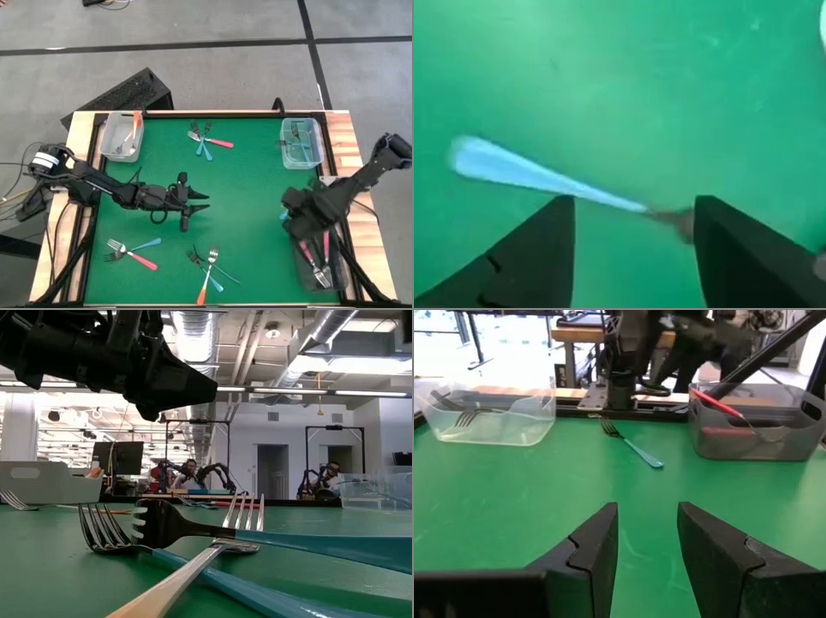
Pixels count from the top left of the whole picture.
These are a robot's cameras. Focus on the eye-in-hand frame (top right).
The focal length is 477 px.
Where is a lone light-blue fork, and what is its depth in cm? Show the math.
Pixel: (515, 169)
Opposite edges: (451, 150), (640, 212)
Span in the image = √((640 - 451)² + (212 - 150)²) = 199 px
Actual span ≈ 9.9 cm
Depth = focal length × actual span / span in the image = 477 × 9.9 / 199 = 23.7 cm
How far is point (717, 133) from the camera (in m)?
0.254
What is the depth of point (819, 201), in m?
0.277
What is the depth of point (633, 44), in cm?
23.6
